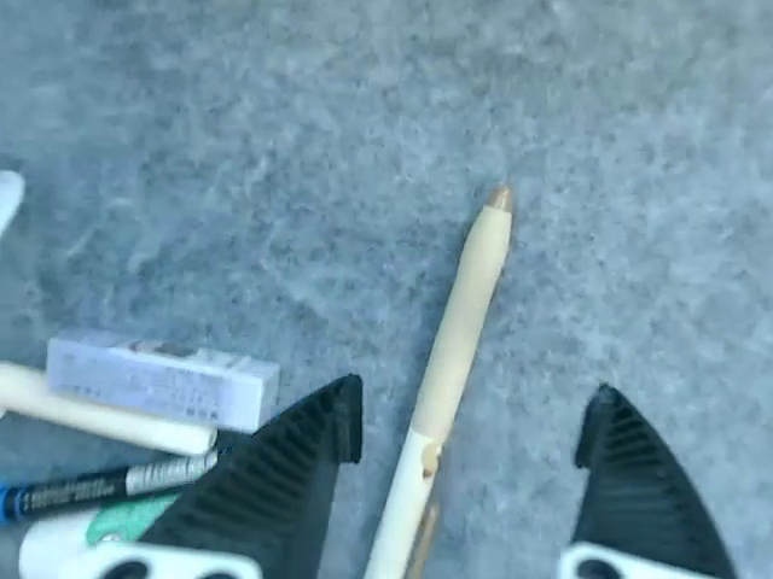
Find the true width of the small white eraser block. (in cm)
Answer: 2.0
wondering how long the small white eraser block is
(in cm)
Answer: 6.3
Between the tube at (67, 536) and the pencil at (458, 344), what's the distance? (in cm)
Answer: 12.7
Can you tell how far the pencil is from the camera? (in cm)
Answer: 14.9
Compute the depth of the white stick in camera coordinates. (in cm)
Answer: 15.4
